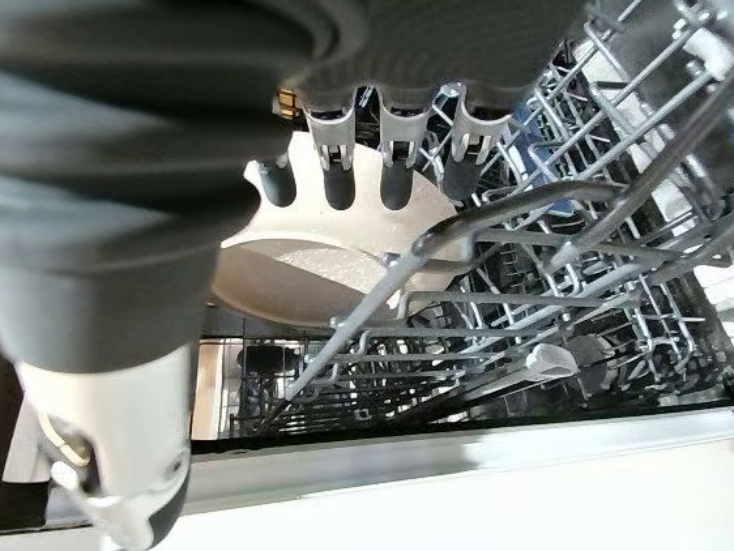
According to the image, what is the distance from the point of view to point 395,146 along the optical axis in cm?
16.3

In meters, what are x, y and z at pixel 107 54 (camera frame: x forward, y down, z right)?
(0.041, -0.022, -0.026)

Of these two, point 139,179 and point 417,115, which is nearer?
point 139,179

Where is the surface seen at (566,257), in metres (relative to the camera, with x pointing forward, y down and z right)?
(0.130, -0.005, 0.060)

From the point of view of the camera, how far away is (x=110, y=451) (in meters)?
0.069

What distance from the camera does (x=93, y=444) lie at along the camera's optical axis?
0.068 m

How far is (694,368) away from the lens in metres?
0.389

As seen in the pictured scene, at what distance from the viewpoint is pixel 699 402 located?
1.246 feet

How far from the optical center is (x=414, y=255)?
9.7cm

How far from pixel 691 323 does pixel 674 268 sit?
10.82 inches

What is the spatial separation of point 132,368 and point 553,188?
9.8cm

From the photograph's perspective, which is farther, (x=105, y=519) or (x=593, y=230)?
(x=593, y=230)

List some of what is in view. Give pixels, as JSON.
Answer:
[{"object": "dishwasher rack", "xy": [557, 273]}]

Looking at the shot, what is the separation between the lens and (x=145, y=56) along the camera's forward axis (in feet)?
0.141

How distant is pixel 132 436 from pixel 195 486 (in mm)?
118

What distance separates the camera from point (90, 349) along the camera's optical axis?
0.057 m

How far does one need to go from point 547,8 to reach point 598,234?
0.068 m

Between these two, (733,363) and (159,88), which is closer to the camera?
(159,88)
